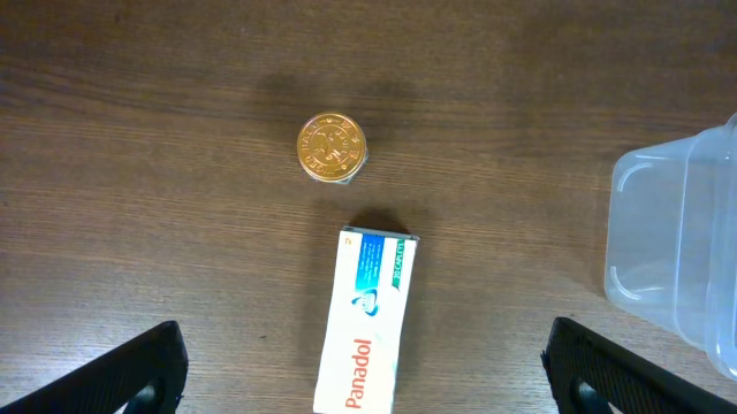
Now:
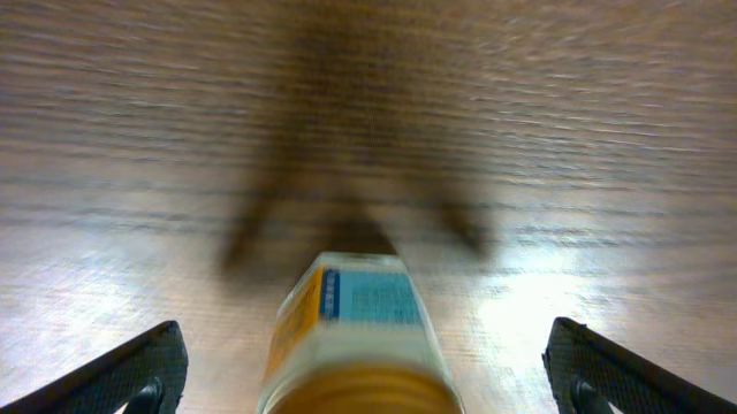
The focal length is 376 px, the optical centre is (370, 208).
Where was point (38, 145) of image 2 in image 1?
[255, 91]
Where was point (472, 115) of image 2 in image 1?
[403, 78]
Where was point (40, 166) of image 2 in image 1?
[253, 98]
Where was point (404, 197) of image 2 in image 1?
[381, 108]
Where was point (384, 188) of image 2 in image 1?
[373, 105]
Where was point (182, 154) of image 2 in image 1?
[302, 93]
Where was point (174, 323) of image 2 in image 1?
on the gripper
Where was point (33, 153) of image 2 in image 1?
[253, 93]
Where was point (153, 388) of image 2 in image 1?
on the gripper
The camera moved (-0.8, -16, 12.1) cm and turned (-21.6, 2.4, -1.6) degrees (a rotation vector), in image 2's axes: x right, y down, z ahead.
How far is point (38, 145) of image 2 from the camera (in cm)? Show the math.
In image 1: (255, 91)
Lens distortion: small
Without the rotation = (255, 91) rotated by (21.6, -2.4, 1.6) degrees = (215, -104)
Shift in y = -104 - 145 = -249 px
Pixels from centre = -104 - 208 = -312 px
Depth = (focal length × move down - pixels from centre × move ahead) / shift = (376 × (-16) - (-312) × 12.1) / (-249) = (-6016 - (-3775.2)) / (-249) = -2240.8 / (-249) = 9.0 cm
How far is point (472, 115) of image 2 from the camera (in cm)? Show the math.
In image 1: (403, 78)
Lens distortion: small
Without the rotation = (403, 78) rotated by (21.6, -2.4, 1.6) degrees = (400, -113)
Shift in y = -113 - 115 = -228 px
Pixels from centre = -113 - 208 = -321 px
Depth = (focal length × move down - pixels from centre × move ahead) / shift = (376 × (-16) - (-321) × 12.1) / (-228) = (-6016 - (-3884.1)) / (-228) = -2131.9 / (-228) = 9.4 cm
